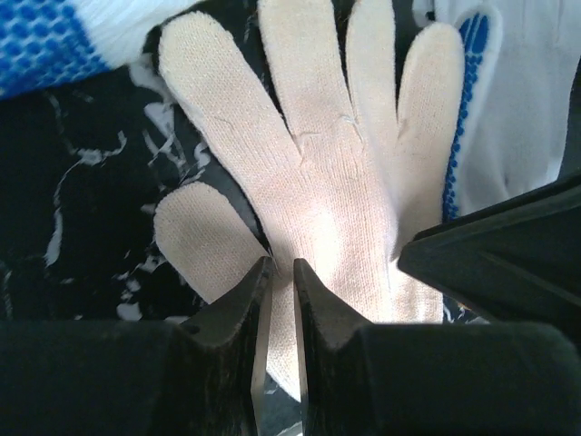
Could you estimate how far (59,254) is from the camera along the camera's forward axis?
120 millimetres

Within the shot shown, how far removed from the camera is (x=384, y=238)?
0.161 meters

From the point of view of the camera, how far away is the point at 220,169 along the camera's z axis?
138 mm

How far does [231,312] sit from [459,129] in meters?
0.151

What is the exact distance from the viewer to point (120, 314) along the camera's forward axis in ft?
0.434

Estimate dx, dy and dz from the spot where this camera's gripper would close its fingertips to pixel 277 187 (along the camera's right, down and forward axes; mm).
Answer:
(-2, -32, -6)

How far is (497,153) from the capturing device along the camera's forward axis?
19.3 cm

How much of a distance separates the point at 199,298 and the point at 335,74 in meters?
0.106

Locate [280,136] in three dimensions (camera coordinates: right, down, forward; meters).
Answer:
(-0.001, -0.033, 0.139)

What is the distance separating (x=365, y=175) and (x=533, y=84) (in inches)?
4.91

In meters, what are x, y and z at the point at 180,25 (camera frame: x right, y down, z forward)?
(-0.035, -0.065, 0.118)

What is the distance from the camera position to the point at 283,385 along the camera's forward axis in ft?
0.501

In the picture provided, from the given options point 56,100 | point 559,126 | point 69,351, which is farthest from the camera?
point 559,126

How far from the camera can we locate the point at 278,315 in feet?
0.499

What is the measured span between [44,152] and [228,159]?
60 millimetres

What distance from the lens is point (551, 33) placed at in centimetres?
19.4

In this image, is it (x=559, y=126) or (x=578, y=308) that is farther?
(x=559, y=126)

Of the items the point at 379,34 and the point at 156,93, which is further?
the point at 379,34

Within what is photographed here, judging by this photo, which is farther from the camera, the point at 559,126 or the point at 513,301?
the point at 559,126

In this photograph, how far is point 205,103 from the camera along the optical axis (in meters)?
0.126

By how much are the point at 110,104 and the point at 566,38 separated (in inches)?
9.47

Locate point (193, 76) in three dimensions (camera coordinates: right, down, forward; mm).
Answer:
(-31, -50, 123)

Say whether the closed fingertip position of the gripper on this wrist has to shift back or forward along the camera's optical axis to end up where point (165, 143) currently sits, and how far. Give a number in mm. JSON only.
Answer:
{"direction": "back", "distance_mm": 21}

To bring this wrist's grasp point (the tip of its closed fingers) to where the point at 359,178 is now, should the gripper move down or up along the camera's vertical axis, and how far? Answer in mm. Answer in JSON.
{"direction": "up", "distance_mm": 37}

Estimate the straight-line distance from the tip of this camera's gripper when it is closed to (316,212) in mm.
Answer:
27

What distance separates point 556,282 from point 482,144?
8.7cm

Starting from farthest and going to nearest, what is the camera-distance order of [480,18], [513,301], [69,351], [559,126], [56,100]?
[559,126] > [480,18] > [513,301] > [56,100] > [69,351]
